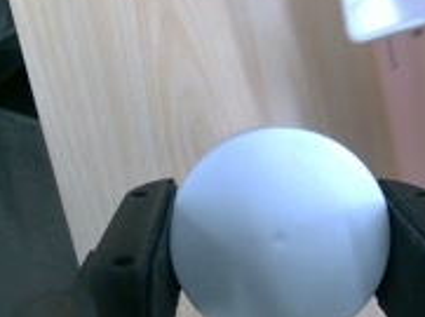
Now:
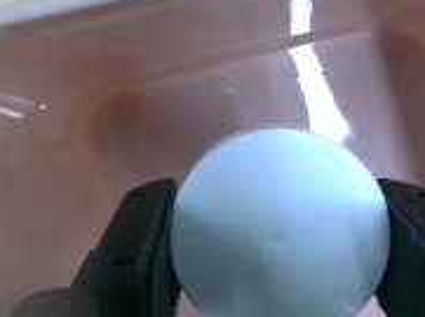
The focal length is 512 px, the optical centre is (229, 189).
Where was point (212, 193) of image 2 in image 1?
moved
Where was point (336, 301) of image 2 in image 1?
moved
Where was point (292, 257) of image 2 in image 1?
moved
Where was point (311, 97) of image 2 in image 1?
out of view
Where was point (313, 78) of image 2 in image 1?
out of view
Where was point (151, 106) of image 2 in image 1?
out of view
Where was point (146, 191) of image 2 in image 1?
on the gripper
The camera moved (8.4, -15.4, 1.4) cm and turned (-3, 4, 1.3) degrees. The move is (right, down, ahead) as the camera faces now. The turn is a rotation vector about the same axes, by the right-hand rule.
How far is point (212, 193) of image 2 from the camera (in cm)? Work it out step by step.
In image 1: it moved, so can't triangulate
Depth by eye ≈ 9.1 cm
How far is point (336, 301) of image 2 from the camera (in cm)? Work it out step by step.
In image 1: it moved, so can't triangulate
Depth by eye ≈ 9.0 cm
